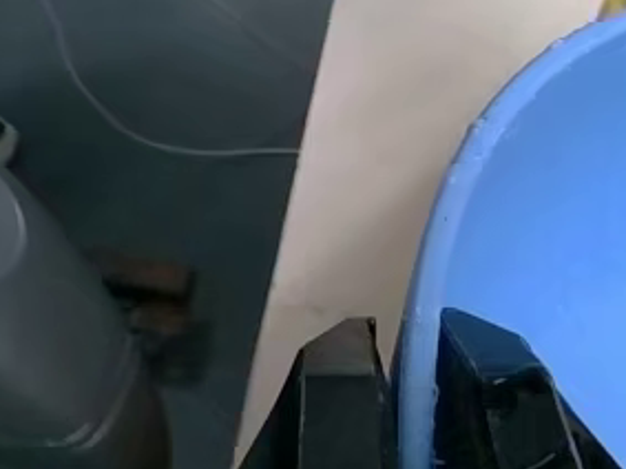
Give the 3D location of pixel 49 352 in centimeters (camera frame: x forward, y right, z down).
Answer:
(41.8, -12.4, 5.6)

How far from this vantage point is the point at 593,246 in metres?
0.131

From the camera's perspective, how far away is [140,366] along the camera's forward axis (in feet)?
1.616

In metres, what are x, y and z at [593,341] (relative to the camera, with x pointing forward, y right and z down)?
(0.137, 0.045, 0.017)

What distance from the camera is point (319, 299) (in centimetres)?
28.8

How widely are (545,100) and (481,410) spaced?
0.044 metres

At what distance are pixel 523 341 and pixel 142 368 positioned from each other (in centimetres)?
43.8

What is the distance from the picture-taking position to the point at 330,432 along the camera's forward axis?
7.1 cm

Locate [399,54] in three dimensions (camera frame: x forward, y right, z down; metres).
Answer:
(0.360, 0.036, -0.074)

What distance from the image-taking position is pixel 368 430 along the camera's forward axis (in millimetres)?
72

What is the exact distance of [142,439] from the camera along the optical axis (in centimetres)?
50.3

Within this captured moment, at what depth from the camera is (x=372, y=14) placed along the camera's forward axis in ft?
1.221

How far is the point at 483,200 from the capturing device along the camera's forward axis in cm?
10.0

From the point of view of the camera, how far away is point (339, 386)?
7.6 centimetres
